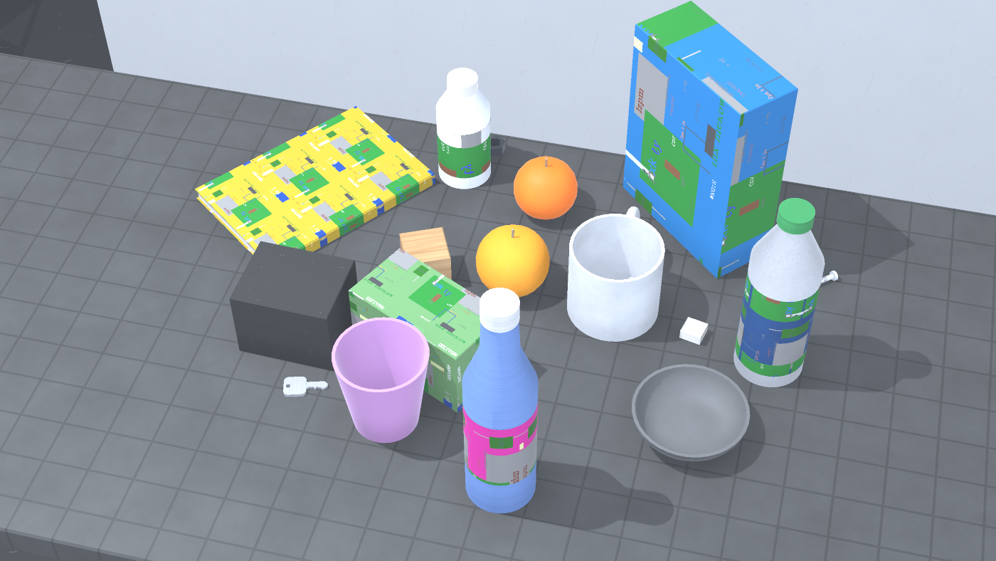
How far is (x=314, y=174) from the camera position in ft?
5.136

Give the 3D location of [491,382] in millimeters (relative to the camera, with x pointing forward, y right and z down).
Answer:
(1190, -5, 78)

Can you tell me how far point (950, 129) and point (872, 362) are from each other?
1.945ft

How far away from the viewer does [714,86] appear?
1357 mm

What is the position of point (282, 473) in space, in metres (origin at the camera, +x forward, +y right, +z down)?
(1.331, -0.185, 0.166)

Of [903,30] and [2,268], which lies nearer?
[2,268]

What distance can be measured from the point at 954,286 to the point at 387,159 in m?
0.572

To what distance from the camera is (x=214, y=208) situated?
60.37 inches

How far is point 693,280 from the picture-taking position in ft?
4.863

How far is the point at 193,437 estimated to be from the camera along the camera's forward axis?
1.358 m

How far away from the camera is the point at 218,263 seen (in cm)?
150.1

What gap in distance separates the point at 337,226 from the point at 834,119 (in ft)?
2.385

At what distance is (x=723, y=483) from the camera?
132.3 centimetres

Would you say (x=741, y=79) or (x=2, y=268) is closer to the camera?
(x=741, y=79)

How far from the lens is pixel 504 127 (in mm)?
2080

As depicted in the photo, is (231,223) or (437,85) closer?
(231,223)

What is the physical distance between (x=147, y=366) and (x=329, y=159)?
30.2 centimetres
